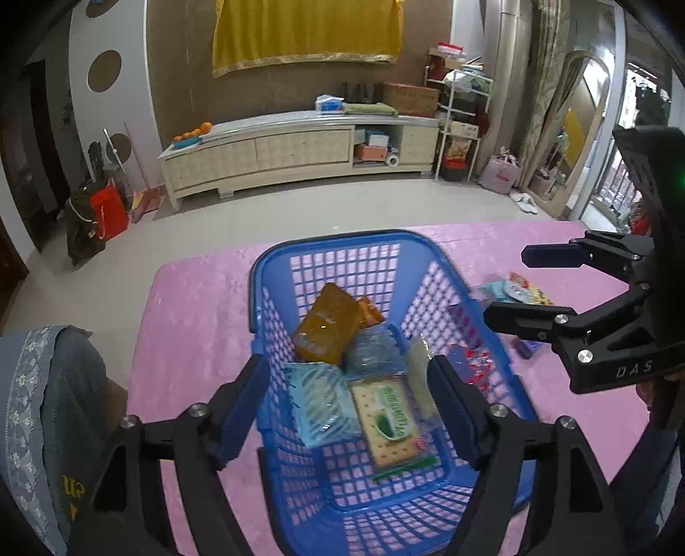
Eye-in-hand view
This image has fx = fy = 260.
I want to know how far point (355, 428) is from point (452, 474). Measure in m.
0.119
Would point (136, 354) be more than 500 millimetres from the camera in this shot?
no
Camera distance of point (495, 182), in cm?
157.4
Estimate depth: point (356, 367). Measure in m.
0.264
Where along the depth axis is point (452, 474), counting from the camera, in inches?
7.9
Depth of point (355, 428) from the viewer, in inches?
8.4
